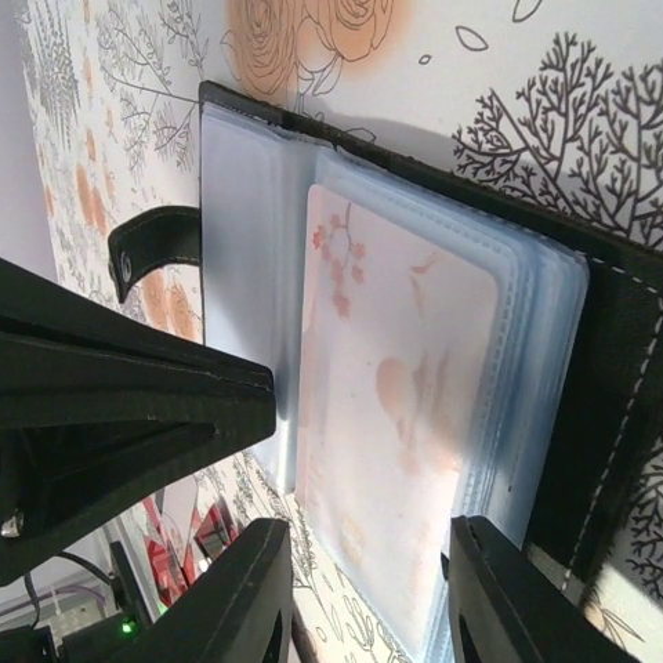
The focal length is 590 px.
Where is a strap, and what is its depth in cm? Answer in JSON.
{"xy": [154, 242], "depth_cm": 19.1}
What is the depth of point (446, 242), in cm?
9.2
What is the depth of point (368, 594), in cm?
13.5
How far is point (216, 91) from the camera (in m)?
0.172
